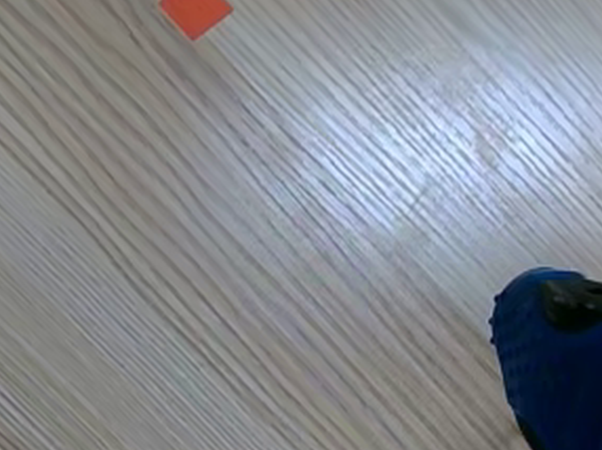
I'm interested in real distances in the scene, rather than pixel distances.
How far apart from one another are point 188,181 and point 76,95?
0.049m

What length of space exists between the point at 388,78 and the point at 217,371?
12.8cm

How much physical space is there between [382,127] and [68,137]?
0.116 meters

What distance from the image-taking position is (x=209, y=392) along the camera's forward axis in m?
0.286

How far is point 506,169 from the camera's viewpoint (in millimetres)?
330

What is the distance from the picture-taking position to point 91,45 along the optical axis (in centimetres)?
28.8

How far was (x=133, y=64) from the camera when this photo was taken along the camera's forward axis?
292mm

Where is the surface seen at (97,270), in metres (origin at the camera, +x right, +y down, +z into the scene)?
(-0.070, 0.016, 0.280)

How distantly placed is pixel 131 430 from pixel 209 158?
9.9cm

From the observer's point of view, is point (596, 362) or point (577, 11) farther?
point (577, 11)

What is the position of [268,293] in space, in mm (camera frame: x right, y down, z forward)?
(-12, 25, 296)

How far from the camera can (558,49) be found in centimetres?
34.3

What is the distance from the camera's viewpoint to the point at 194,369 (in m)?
0.285

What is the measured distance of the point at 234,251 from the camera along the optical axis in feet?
0.967

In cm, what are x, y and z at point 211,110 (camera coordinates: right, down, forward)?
(-3.3, -4.1, 29.8)

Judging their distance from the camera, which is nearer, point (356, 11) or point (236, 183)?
point (236, 183)

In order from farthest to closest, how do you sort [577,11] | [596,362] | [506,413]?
[577,11], [506,413], [596,362]

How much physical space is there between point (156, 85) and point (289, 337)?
0.102 metres

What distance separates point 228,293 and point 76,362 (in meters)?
0.058

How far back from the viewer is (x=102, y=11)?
29.1cm

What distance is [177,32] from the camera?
0.298m

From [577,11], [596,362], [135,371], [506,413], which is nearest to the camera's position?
[596,362]

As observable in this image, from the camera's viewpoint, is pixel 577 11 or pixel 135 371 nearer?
pixel 135 371
